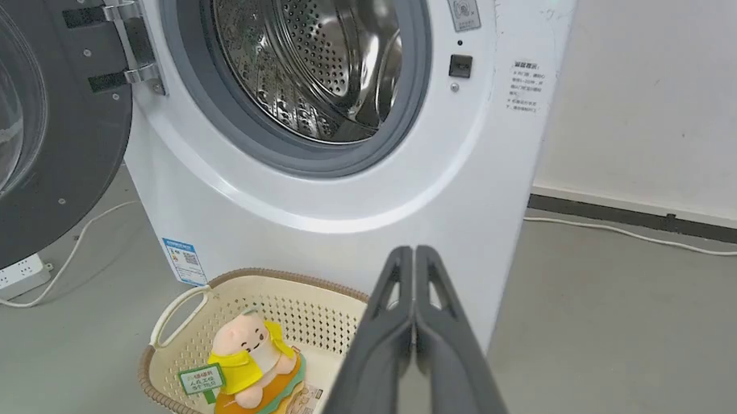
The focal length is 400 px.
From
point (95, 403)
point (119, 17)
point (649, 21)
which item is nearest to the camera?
point (119, 17)

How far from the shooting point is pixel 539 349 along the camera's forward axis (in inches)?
26.05

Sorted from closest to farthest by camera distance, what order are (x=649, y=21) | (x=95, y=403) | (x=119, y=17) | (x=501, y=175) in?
(x=501, y=175)
(x=119, y=17)
(x=95, y=403)
(x=649, y=21)

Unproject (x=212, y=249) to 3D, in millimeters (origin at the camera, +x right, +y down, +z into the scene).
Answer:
(-262, 72, 690)

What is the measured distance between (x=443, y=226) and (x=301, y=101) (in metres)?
0.453

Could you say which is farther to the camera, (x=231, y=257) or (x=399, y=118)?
(x=231, y=257)

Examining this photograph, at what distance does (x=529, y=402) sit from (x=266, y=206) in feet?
1.671

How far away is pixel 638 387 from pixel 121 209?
1232 millimetres

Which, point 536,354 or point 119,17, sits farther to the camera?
point 536,354

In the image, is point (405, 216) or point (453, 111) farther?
point (405, 216)

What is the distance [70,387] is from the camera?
64.6 centimetres

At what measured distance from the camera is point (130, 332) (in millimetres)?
734

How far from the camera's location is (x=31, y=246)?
1.759 ft

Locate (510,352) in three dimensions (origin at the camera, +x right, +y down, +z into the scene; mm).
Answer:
(250, 256, 660)

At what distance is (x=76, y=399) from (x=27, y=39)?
521 millimetres

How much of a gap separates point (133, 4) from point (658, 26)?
0.867 meters

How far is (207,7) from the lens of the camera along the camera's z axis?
540mm

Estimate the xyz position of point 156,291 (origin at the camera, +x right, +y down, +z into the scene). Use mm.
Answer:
(-425, 171, 818)

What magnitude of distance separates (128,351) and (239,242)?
0.287 metres

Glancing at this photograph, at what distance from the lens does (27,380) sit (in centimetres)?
66.1

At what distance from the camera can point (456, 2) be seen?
0.377 metres

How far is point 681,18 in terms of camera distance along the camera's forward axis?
69.8cm

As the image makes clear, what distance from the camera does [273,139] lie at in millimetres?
584
